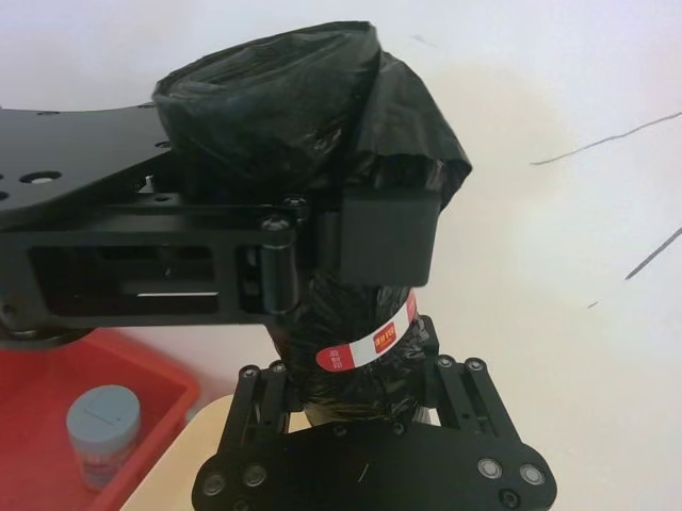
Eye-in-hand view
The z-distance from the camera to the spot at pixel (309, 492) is 4 in.
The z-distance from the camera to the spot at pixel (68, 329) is 3 in.
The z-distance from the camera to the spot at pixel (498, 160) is 9 in.
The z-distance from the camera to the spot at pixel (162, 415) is 15 in.
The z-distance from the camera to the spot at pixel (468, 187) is 9 in.
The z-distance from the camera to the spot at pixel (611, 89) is 7 in.
